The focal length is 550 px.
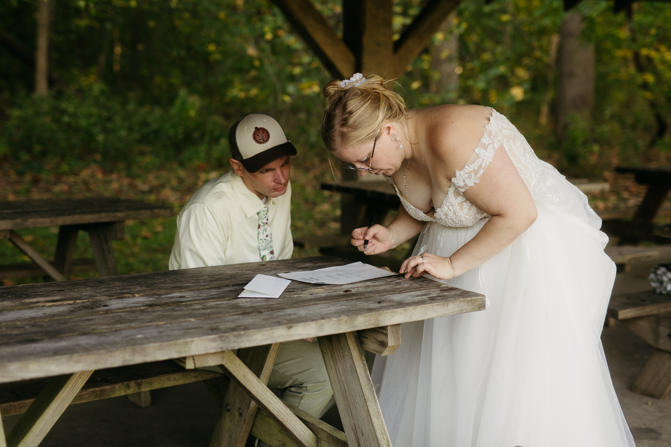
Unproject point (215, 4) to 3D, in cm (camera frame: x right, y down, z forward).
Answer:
(-216, -397, 997)

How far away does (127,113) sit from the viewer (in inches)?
403

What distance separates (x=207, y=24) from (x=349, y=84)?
998 centimetres

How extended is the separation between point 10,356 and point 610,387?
195 centimetres

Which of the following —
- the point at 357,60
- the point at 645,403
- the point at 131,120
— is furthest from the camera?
the point at 131,120

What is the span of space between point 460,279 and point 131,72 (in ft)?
39.0

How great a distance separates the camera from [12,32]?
11289 millimetres

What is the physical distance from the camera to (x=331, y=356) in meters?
1.82

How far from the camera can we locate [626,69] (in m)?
14.0

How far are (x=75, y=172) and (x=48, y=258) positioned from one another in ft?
11.5

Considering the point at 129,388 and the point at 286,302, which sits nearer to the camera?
the point at 286,302

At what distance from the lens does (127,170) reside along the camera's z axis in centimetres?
945

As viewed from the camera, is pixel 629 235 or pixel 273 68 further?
pixel 273 68

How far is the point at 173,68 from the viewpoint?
1252cm

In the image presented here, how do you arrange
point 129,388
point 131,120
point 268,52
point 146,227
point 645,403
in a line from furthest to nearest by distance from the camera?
point 131,120 → point 268,52 → point 146,227 → point 645,403 → point 129,388

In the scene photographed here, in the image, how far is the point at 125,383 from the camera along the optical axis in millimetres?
2062

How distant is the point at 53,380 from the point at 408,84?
714 centimetres

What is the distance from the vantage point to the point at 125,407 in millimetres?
2990

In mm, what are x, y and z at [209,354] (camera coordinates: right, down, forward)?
(-344, 358, 1508)

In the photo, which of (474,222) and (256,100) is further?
(256,100)

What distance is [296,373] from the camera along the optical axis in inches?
90.5

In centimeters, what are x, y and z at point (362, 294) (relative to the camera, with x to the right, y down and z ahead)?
(9, 23, 178)

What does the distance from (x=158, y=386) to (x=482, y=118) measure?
62.4 inches
